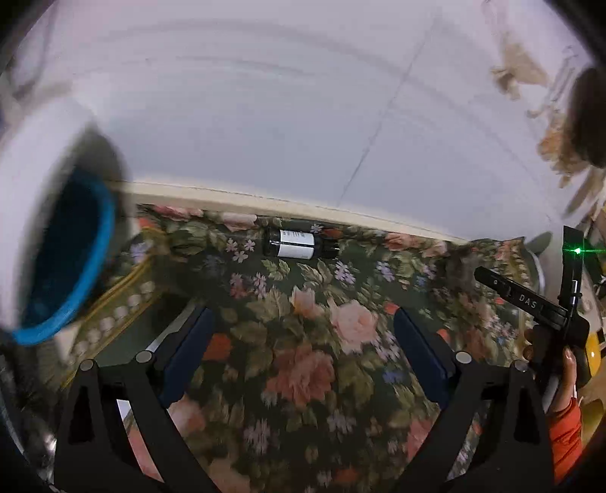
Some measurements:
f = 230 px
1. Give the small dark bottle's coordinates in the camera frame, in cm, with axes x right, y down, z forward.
(-2.4, -0.2, 22.8)
